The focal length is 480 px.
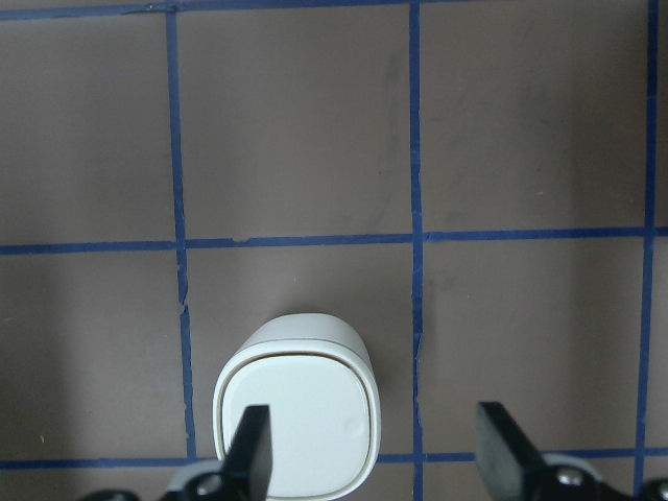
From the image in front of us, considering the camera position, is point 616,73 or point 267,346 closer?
point 267,346

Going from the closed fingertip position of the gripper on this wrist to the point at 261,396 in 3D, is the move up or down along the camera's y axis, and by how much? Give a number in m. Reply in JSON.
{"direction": "down", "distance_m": 0.055}

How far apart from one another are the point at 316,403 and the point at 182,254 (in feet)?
0.733

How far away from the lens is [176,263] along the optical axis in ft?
1.641

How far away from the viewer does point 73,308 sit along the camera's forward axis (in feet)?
1.660

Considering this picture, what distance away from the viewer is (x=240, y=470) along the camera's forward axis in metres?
0.114

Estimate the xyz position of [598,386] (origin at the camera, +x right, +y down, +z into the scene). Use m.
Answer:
(0.273, 0.148, 0.509)

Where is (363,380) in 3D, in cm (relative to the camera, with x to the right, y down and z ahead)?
(1.8, 10.3, 37.4)

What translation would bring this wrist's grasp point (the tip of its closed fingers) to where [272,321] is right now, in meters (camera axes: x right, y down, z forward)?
(-0.077, 0.014, 0.316)

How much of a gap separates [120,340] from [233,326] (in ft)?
0.397

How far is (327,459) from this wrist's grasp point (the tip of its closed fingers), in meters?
0.245

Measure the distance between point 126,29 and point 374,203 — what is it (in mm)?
299

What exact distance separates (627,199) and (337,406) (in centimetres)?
35.9

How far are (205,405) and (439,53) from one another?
437 millimetres

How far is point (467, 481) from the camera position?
522mm

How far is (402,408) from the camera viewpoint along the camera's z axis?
51.5cm

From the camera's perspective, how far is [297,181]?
0.490 meters

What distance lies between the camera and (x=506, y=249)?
19.51 inches

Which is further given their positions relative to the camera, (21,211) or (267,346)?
(21,211)

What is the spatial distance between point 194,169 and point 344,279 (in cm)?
19.0

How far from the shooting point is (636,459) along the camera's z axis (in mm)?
517

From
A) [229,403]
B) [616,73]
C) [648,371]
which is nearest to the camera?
[229,403]

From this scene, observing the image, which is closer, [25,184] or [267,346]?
[267,346]

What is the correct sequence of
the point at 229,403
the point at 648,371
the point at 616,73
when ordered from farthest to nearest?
the point at 648,371 → the point at 616,73 → the point at 229,403

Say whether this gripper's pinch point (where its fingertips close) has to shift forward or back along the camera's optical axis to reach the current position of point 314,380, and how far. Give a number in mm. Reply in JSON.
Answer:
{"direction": "forward", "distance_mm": 212}

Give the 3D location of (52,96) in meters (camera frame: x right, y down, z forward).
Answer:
(-0.288, -0.151, 0.481)

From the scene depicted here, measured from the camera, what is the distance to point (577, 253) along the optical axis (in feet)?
1.623
